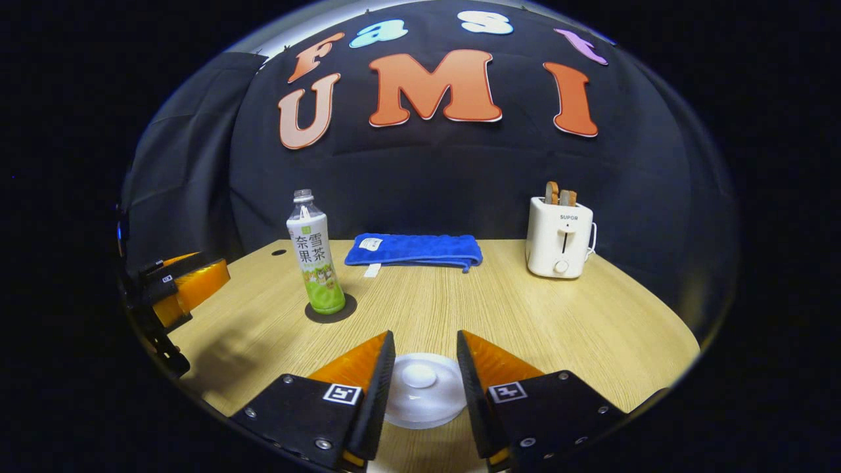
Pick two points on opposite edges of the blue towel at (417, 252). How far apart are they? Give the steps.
Real span ≈ 34.5 cm
Edge pixels: (350, 251), (481, 254)
Span in the image = √((481 − 350)² + (254 − 251)²) = 131 px
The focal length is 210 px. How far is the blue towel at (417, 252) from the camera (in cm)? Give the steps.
Depth = focal length × real span ÷ span in the image = 210 × 34.5 ÷ 131 = 55.3 cm
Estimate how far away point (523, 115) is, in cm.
43.6
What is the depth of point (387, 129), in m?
0.528
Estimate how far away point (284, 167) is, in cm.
56.3
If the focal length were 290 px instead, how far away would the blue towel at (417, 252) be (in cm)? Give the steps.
Depth = focal length × real span ÷ span in the image = 290 × 34.5 ÷ 131 = 76.4 cm
